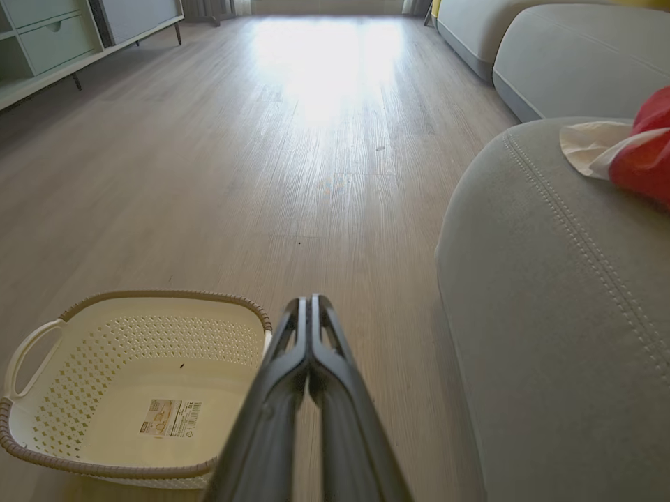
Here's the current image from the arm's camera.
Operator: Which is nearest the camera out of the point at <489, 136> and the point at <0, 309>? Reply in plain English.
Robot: Of the point at <489, 136> and the point at <0, 309>, the one in front from the camera's view is the point at <0, 309>.
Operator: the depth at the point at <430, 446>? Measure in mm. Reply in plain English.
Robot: The picture puts the point at <430, 446> at a depth of 485mm.
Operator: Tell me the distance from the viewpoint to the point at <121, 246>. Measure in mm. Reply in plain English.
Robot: As far as I can tell, the point at <121, 246> is 769mm from the camera.
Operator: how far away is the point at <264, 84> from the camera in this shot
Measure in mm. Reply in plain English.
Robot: From where the picture was taken, the point at <264, 84> is about 1637mm away.
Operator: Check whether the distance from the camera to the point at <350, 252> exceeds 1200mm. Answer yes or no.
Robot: No.
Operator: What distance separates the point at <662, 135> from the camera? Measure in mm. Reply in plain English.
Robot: The distance from the camera to the point at <662, 135> is 248mm.
